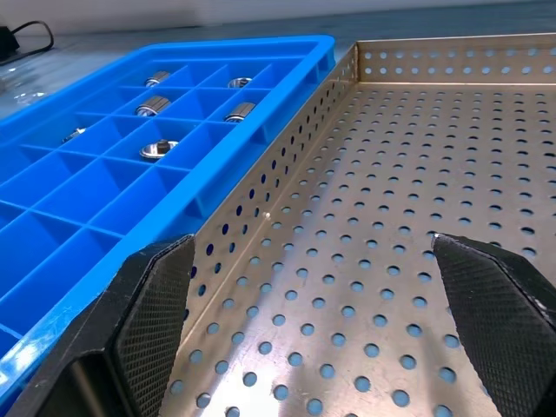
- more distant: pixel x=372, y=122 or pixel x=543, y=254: pixel x=372, y=122
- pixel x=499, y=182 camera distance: 0.211 m
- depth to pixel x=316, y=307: 0.167 m
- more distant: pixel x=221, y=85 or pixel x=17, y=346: pixel x=221, y=85
